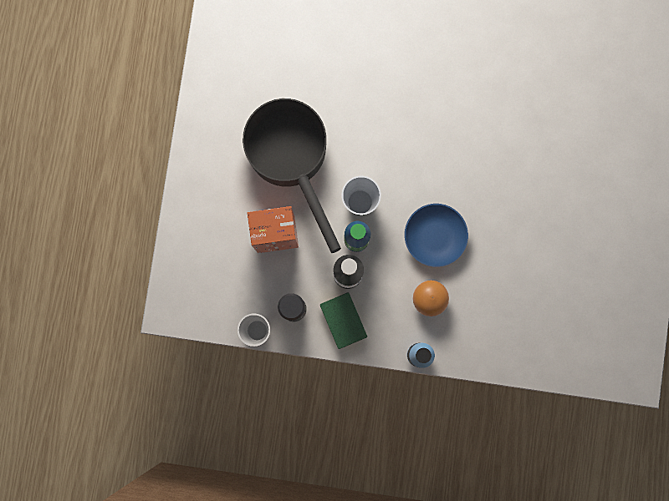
[request] Kindly provide the distance between the can at (292, 307) and the bottle at (421, 355). I need it in meters. Just the number.
[reply] 0.27
[request] Please tell me the depth of the pot at (289, 151) as seen from the camera. I need it in meters. Just the number.
[reply] 2.25
[request] Can you tell how far the box at (273, 230) is from the camera in meters? Just the number.
[reply] 2.06
[request] I'm wondering how far the box at (273, 230) is from the pot at (289, 151). I need it in meters. Just the number.
[reply] 0.25
[request] What distance is the bottle at (421, 355) from the camera at in meters? Just the number.
[reply] 2.09
[request] So which is further, point (265, 267) or point (226, 402)?
[reply] point (226, 402)
[request] What is the depth value of point (350, 257) in meters? Just the number.
[reply] 2.08
[request] Does the can at (292, 307) sit beyond the 4 m mark from the camera? True or false?
[reply] false
